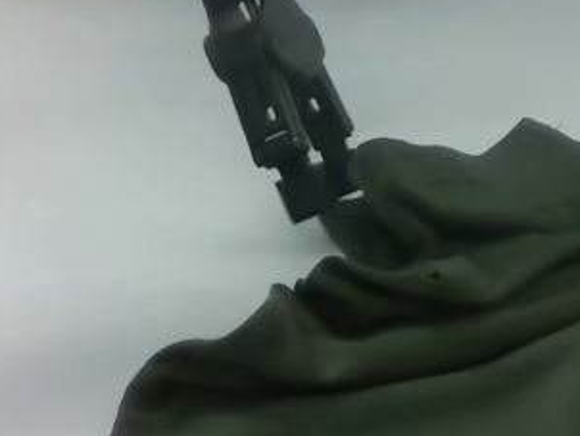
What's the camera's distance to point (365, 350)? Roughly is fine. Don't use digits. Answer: Sixteen inches.
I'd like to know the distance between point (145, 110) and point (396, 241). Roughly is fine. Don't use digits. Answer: Eight inches.
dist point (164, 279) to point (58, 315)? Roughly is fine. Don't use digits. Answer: Two inches.
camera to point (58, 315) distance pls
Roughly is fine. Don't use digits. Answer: Eighteen inches.
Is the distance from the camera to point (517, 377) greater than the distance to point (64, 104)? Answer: No.
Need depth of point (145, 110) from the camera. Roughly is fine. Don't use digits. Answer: Twenty-four inches.
